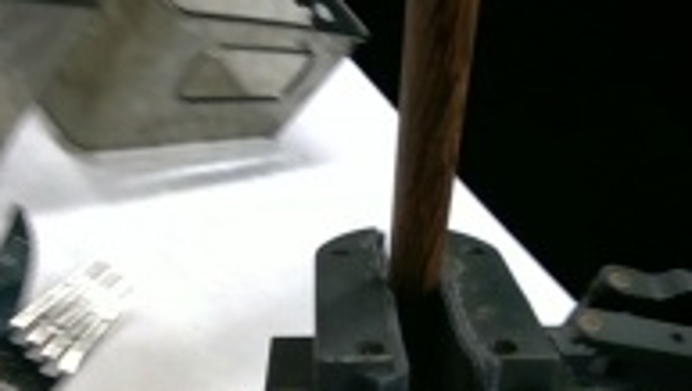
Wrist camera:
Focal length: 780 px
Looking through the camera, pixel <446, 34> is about 77 mm away.
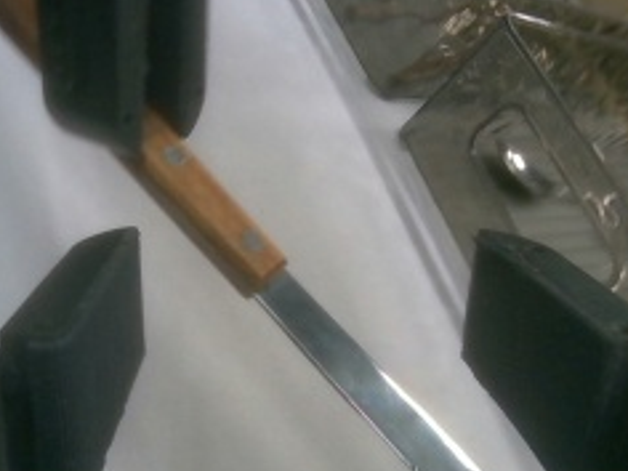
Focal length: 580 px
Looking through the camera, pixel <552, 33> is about 278 mm away.
